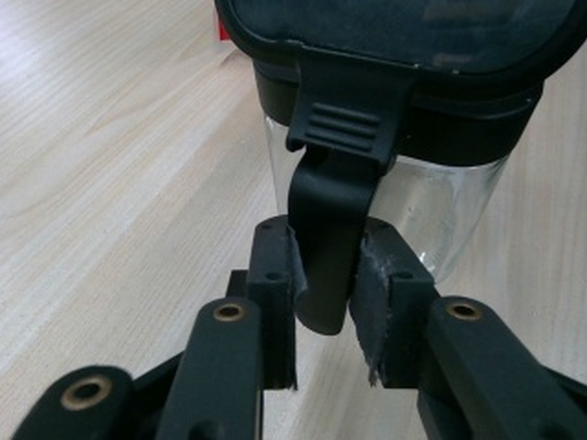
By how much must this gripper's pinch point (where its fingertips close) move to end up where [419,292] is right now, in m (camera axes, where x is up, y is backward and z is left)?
(-0.005, 0.046, -0.013)

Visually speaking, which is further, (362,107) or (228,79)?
(228,79)

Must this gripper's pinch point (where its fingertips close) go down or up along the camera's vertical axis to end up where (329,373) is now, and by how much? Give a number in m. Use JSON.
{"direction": "down", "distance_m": 0.045}

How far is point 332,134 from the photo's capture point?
77 mm

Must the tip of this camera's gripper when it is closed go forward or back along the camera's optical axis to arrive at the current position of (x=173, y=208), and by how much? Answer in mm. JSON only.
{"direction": "forward", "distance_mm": 72}

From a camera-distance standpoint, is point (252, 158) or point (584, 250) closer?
point (584, 250)

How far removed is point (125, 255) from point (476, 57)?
152 millimetres

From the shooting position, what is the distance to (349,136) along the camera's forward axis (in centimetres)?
7.6

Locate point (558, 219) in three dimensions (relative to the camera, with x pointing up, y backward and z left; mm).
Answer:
(0, -171, -114)

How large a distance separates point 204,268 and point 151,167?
0.07m

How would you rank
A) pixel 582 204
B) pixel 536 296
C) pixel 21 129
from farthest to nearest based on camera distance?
pixel 21 129
pixel 582 204
pixel 536 296

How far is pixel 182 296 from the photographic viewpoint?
15.7 cm

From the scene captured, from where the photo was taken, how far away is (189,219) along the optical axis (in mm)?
181

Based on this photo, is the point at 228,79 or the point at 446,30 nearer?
the point at 446,30

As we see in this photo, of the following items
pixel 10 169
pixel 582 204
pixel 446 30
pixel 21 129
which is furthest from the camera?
pixel 21 129

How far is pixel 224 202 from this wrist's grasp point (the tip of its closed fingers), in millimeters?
85

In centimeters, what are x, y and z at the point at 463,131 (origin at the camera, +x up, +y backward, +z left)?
(1.7, -7.6, -3.2)

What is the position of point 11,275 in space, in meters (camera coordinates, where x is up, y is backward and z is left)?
(-0.024, -0.166, 0.119)

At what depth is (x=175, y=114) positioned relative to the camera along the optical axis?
23.1 cm

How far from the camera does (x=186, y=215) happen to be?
7.19 inches

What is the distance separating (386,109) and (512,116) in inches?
0.97

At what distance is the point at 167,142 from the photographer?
0.22 meters

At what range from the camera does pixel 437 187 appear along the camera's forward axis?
9.2cm

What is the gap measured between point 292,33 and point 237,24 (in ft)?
0.04

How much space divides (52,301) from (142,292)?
0.119ft

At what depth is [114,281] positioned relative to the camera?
0.533 ft

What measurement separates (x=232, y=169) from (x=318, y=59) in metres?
0.13
